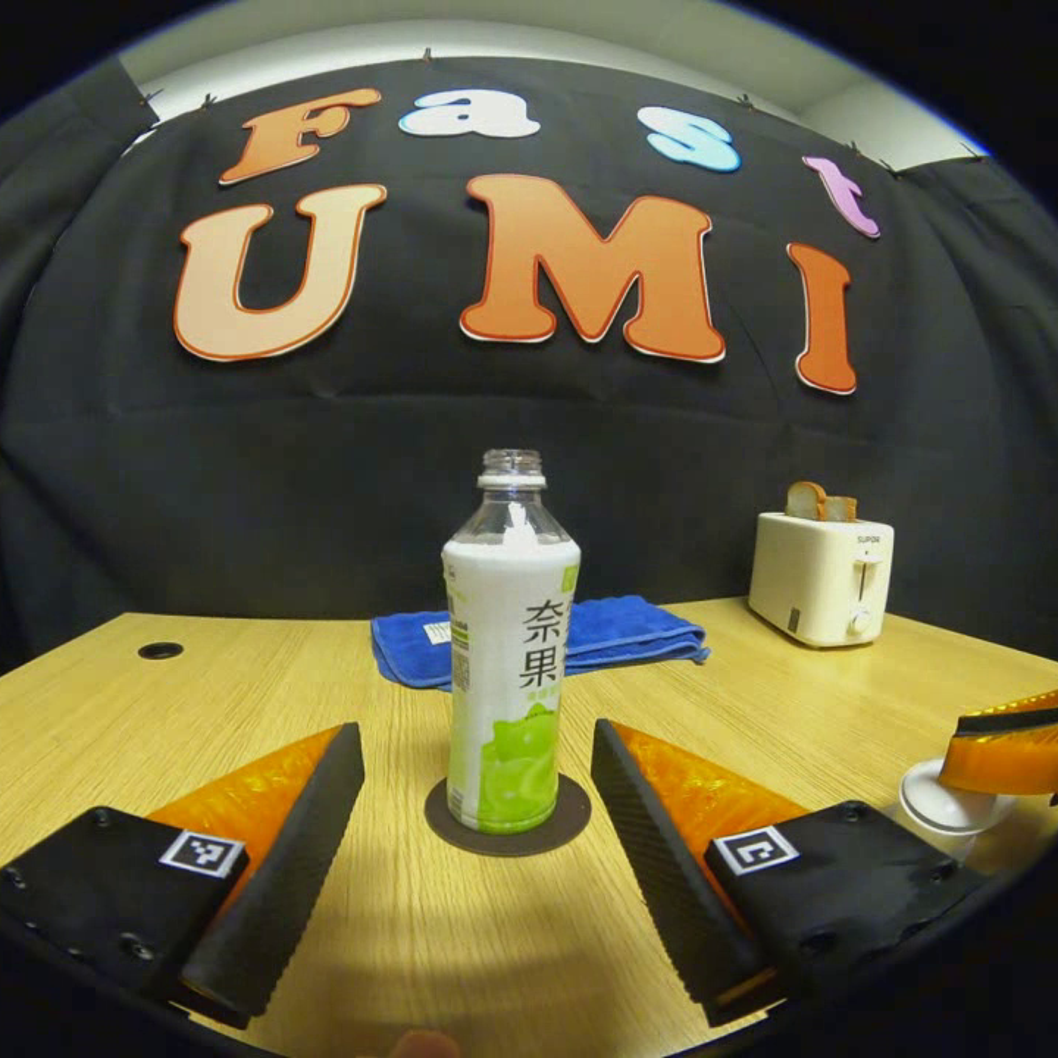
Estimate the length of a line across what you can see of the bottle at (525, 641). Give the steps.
True span ≈ 4.9 cm
Endpoints: (451, 641), (566, 641)
Span in the image = 566 - 451 = 115 px
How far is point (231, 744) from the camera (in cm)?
27.9
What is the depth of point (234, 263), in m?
0.488
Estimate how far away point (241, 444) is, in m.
0.546
